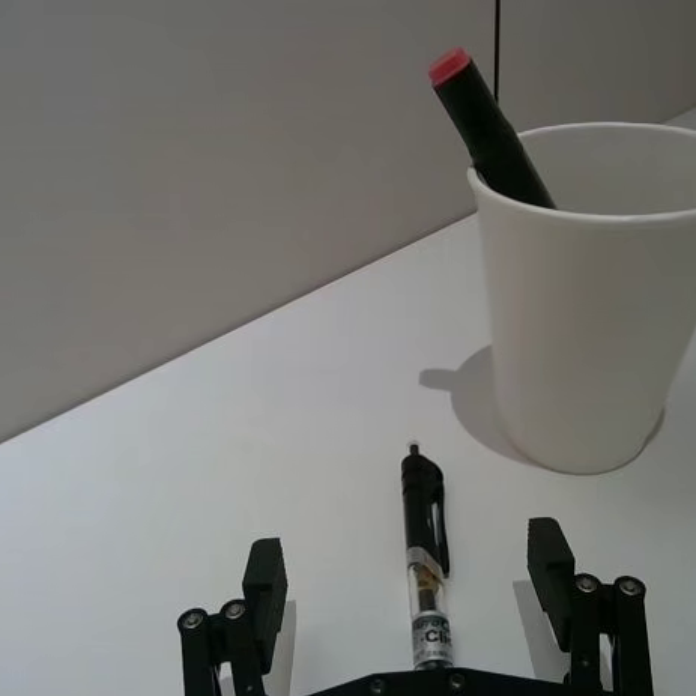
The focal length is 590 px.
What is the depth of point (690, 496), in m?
0.226
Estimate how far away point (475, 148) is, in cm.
19.0
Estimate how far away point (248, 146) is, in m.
0.306
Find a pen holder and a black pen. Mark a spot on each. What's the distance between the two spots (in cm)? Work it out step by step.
Pen holder: at (606, 301), depth: about 17.6 cm
Black pen: at (424, 549), depth: about 19.6 cm
Offset across the image: about 9.6 cm
Depth offset = 19.6 - 17.6 = 2.0 cm
Straight-line distance = sqrt(offset across the image^2 + depth offset^2) = sqrt(9.6^2 + 2.0^2) = 9.8 cm
